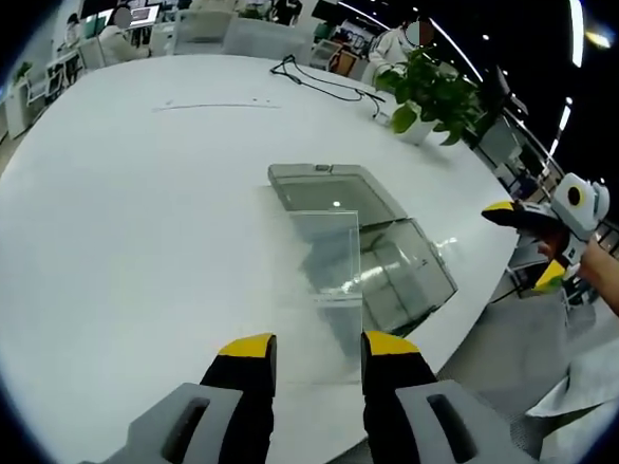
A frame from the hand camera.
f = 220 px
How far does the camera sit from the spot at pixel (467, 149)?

The camera is 1270 mm from the spot at pixel (467, 149).

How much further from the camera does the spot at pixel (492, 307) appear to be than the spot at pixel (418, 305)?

44 mm, approximately.

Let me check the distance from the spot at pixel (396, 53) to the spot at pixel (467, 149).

Looks like 861 mm.

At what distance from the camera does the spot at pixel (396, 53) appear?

That's 984 mm.

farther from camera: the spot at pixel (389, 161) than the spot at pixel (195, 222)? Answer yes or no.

Yes

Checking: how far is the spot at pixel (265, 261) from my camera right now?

Its depth is about 221 mm.

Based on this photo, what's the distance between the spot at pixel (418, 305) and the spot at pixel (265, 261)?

approx 197 mm

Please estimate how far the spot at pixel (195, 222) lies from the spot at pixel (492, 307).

The distance is about 493 mm.

